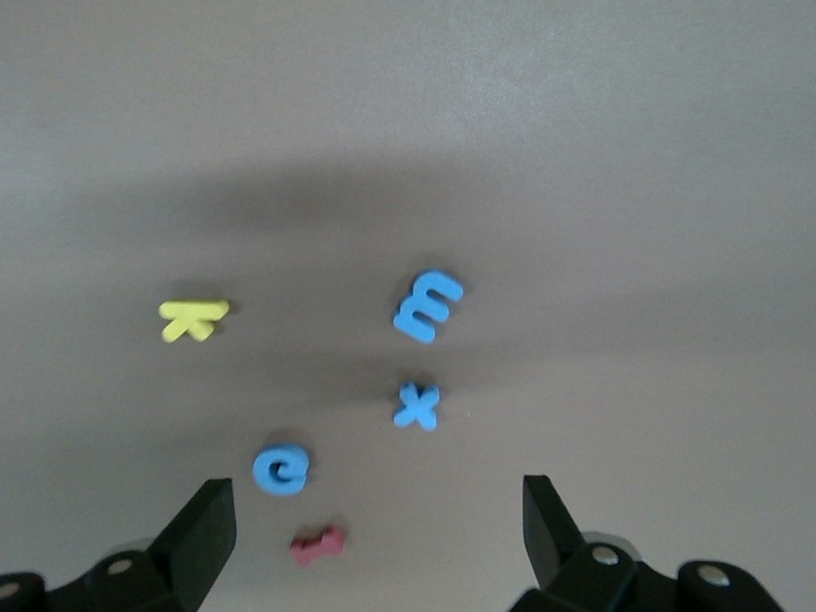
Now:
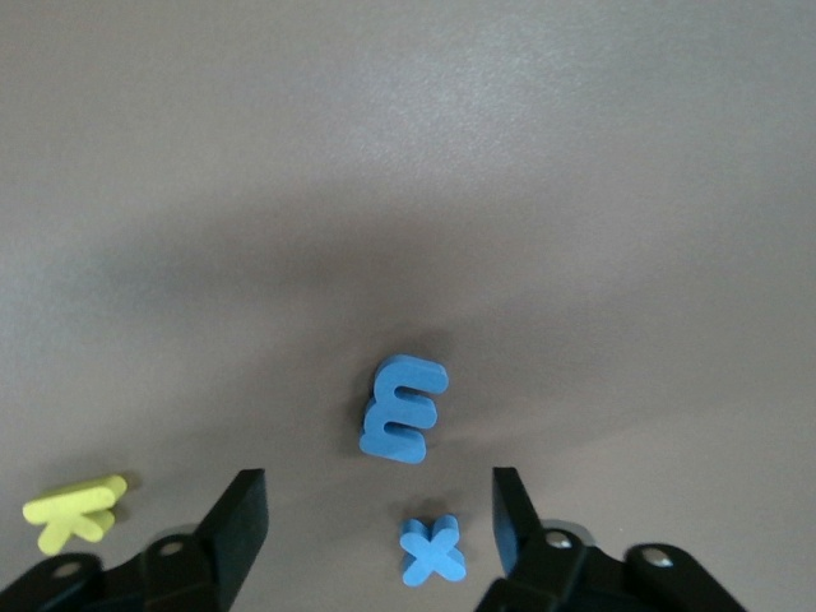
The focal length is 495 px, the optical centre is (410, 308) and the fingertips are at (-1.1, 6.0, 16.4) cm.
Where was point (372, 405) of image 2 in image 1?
[409, 297]
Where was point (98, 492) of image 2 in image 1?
[213, 307]
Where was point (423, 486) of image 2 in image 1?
[425, 361]
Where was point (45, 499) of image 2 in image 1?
[177, 302]
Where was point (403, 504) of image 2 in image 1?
[408, 369]
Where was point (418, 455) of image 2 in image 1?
[429, 338]
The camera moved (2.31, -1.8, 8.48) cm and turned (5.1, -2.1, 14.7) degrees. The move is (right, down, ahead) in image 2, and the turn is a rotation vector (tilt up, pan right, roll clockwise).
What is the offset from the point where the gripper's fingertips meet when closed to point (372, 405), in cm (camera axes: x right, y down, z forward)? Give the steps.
Match in image 1: (409, 297)
Lens distortion: small
Corrected for the turn = (409, 297) rotated by (-5.1, 2.1, -14.7) degrees = (430, 339)
Shift in y = 339 − 405 = -66 px
Pixels from centre = 339 − 308 = 31 px
Depth = (focal length × move down − pixels from centre × move ahead) / shift = (495 × (-1.8) − 31 × 8.48) / (-66) = (-891 − 262.88) / (-66) = -1153.88 / (-66) = 17.5 cm
Right of the camera = (x − centre x) × depth / focal length = (372 − 410) × 17.5 / 495 = -1.3 cm
Down from the camera = (y − centre y) × depth / focal length = (405 − 308) × 17.5 / 495 = 3.4 cm
From the fingertips = (right, down, depth) − fingertips = (-1.3, 3.4, 17.5) − (-1.1, 6.0, 16.4) = (-0.2, -2.6, 1.1) cm
Between the fingers? no
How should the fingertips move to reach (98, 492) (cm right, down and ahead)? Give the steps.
Match in image 1: (213, 307)
Lens distortion: small
Corrected for the turn = (213, 307) rotated by (-5.1, 2.1, -14.7) degrees = (244, 398)
Shift in x = 244 − 98 = 146 px
Pixels from centre = 244 − 410 = -166 px
Depth = (focal length × move right − pixels from centre × move ahead) / shift = (495 × 2.31 − (-166) × 8.48) / 146 = (1143.45 − (-1407.68)) / 146 = 2551.13 / 146 = 17.5 cm
Right of the camera ≈ -11.2 cm
Down from the camera ≈ 6.6 cm
From the fingertips = (right, down, depth) − fingertips = (-11.2, 6.6, 17.5) − (-1.1, 6.0, 16.4) = (-10.1, 0.6, 1.1) cm
Between the fingers? no
